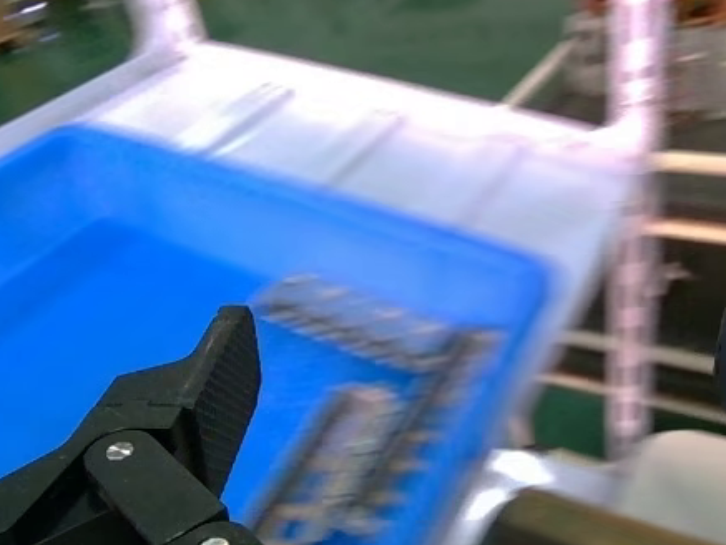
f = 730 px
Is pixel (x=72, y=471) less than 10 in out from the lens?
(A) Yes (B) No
(A)

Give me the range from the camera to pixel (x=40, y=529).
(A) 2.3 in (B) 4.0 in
(B)

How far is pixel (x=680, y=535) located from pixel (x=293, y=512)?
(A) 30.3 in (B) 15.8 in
(B)

